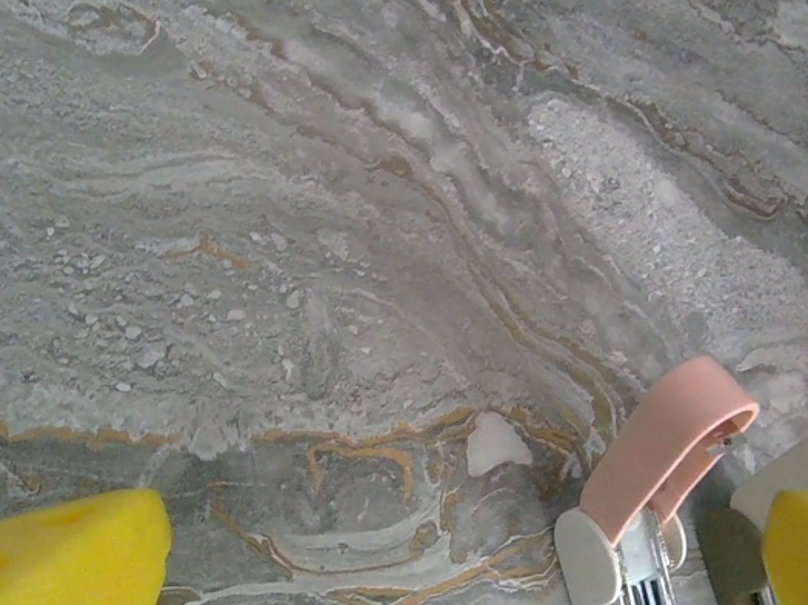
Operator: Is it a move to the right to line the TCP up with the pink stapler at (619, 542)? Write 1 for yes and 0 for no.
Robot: 1
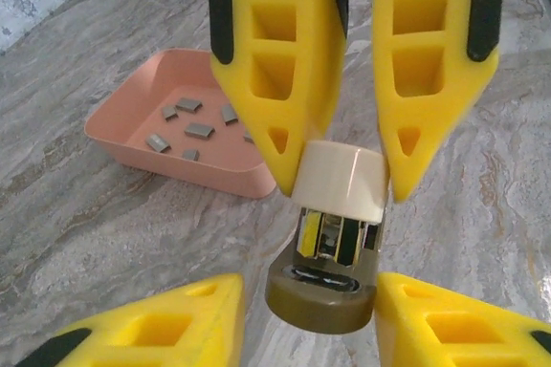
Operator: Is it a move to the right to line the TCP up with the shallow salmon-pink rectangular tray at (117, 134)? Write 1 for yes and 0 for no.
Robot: 0
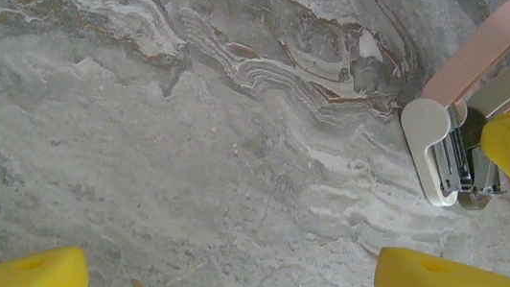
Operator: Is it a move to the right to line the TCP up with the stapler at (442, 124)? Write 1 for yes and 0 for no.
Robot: 1
